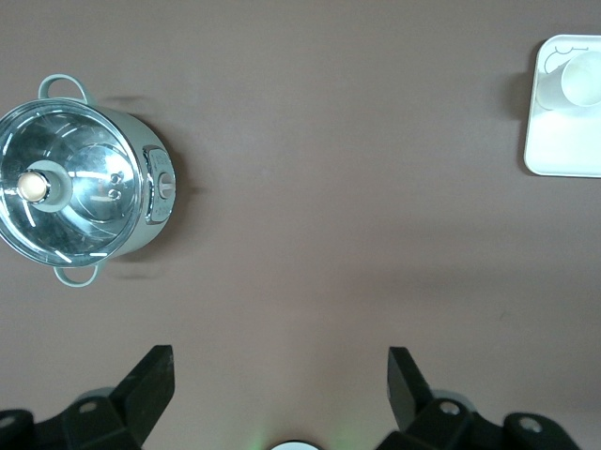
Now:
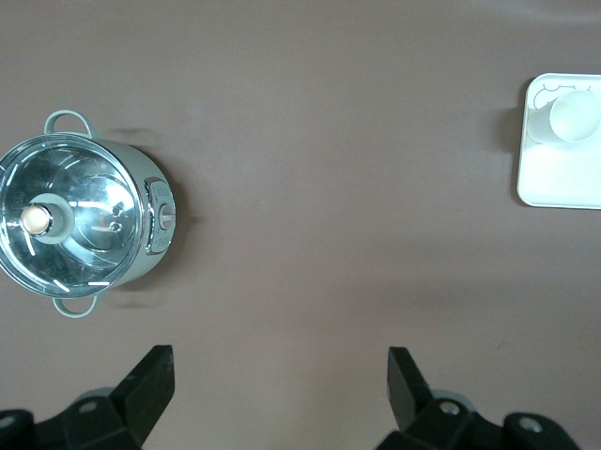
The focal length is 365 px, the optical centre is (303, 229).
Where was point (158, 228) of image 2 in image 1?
[158, 197]
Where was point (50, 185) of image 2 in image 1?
[47, 153]
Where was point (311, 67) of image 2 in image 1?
[313, 31]
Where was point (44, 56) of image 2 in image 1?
[35, 19]
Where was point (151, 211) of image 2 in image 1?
[151, 180]
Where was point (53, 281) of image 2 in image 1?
[53, 250]
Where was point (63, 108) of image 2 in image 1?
[57, 72]
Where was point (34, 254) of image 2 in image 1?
[33, 223]
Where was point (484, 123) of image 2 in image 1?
[491, 89]
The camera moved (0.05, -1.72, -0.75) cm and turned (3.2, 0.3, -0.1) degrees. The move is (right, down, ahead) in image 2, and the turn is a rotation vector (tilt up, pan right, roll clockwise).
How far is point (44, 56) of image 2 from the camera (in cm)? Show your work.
Match in image 1: (35, 19)
Lens distortion: small
Without the rotation = (35, 19) rotated by (-3.2, -0.3, 0.1) degrees = (40, 44)
Shift in y = 44 - 56 = -12 px
Pixels from centre = 44 - 229 = -185 px
Depth = (focal length · move down - pixels from centre · move ahead) / shift = (365 · (-1.72) - (-185) · (-0.75)) / (-12) = (-627.8 - 138.75) / (-12) = -766.55 / (-12) = 63.9 cm
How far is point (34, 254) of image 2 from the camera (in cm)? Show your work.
Match in image 1: (33, 223)
Lens distortion: small
Without the rotation = (33, 223) rotated by (-3.2, -0.3, 0.1) degrees = (30, 243)
Shift in y = 243 - 254 = -11 px
Pixels from centre = 243 - 229 = 14 px
Depth = (focal length · move down - pixels from centre · move ahead) / shift = (365 · (-1.72) - 14 · (-0.75)) / (-11) = (-627.8 - (-10.5)) / (-11) = -617.3 / (-11) = 56.1 cm
